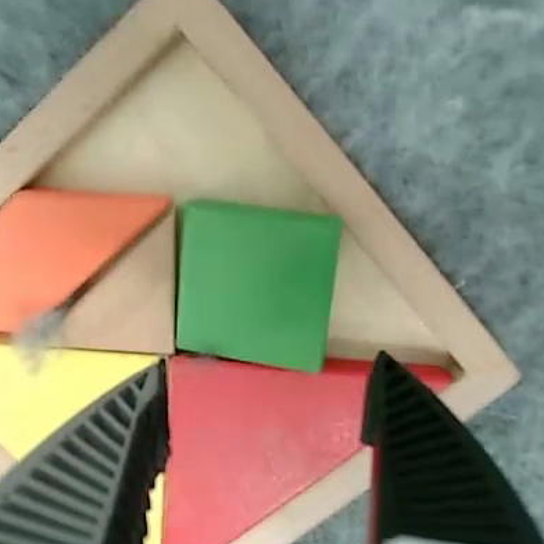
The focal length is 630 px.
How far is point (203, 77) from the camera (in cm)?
14.0
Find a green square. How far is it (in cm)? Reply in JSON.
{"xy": [257, 267], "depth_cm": 14.5}
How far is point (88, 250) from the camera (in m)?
0.147
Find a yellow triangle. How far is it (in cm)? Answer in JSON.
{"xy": [20, 404], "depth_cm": 16.1}
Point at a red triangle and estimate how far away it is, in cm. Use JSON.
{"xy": [260, 432], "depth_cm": 15.8}
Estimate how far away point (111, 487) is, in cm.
9.2
